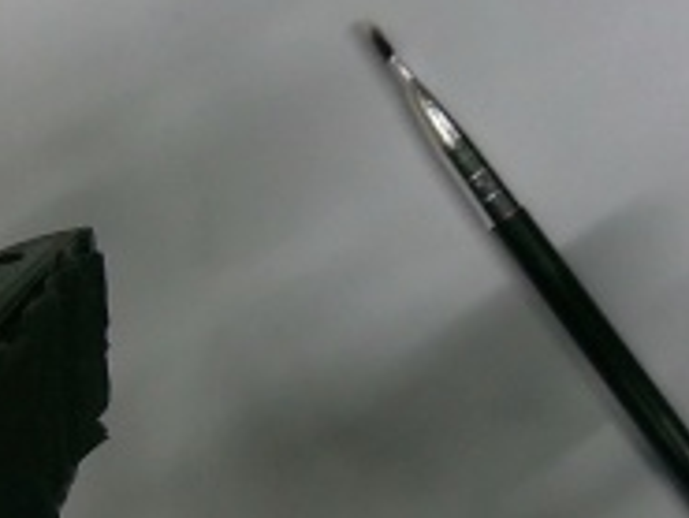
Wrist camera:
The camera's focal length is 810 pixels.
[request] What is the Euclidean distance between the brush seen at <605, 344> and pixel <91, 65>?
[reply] 92 mm.
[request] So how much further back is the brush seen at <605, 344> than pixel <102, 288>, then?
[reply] 23 mm.
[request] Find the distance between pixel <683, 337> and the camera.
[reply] 122 mm.
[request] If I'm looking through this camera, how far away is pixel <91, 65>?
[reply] 131 mm.
